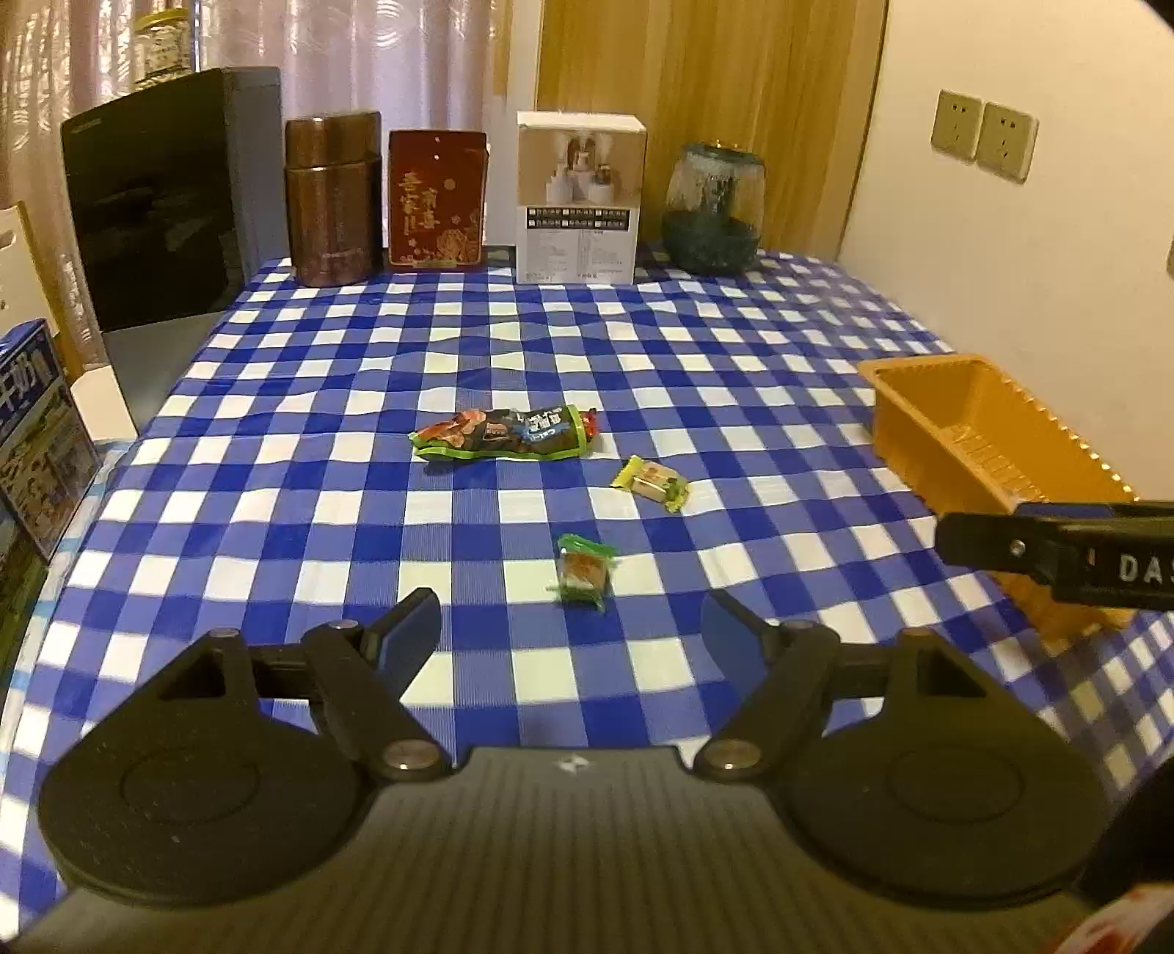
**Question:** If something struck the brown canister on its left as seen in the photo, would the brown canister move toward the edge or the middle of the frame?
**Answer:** The middle.

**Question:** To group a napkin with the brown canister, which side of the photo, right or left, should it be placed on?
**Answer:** Left.

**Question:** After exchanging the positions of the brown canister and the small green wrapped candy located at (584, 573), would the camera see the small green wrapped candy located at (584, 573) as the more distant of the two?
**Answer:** Yes.

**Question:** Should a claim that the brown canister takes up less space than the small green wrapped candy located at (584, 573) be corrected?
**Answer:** Yes.

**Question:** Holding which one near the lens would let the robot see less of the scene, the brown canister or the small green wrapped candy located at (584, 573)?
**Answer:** The brown canister.

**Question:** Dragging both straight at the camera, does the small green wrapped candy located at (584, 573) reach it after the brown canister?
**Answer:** No.

